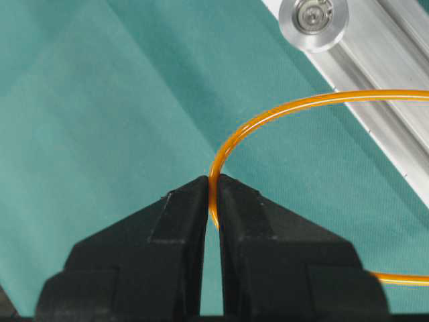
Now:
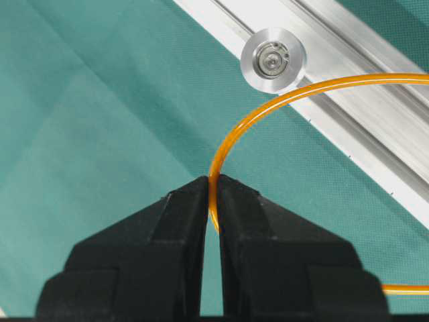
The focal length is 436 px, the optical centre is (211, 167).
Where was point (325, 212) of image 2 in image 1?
[329, 186]
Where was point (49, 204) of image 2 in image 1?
[39, 137]
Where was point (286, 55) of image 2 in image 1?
[329, 11]
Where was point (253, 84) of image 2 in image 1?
[287, 37]
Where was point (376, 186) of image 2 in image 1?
[386, 167]
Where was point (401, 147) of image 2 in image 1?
[424, 130]
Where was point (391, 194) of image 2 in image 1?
[405, 175]
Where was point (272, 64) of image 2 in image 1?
[312, 19]
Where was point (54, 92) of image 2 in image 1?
[61, 19]
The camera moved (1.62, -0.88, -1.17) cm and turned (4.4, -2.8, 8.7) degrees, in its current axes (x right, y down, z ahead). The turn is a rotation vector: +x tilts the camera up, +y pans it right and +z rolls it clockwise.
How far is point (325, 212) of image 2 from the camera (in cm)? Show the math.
In image 1: (329, 186)
Lens distortion: small
Corrected for the turn = (329, 186) rotated by (-4.4, 2.8, -8.7) degrees = (357, 200)
Shift in x = 357 - 325 = 32 px
Pixels from centre = 357 - 211 = 146 px
Depth = (focal length * move right - pixels from centre * move ahead) / shift = (436 * 1.62 - 146 * (-1.17)) / 32 = (706.32 - (-170.82)) / 32 = 877.14 / 32 = 27.4 cm
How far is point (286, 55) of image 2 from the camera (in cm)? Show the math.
In image 1: (329, 11)
Lens distortion: small
Corrected for the turn = (329, 11) rotated by (-4.4, 2.8, -8.7) degrees = (326, 29)
Shift in x = 326 - 286 = 40 px
Pixels from centre = 326 - 211 = 115 px
Depth = (focal length * move right - pixels from centre * move ahead) / shift = (436 * 1.62 - 115 * (-1.17)) / 40 = (706.32 - (-134.55)) / 40 = 840.87 / 40 = 21.0 cm
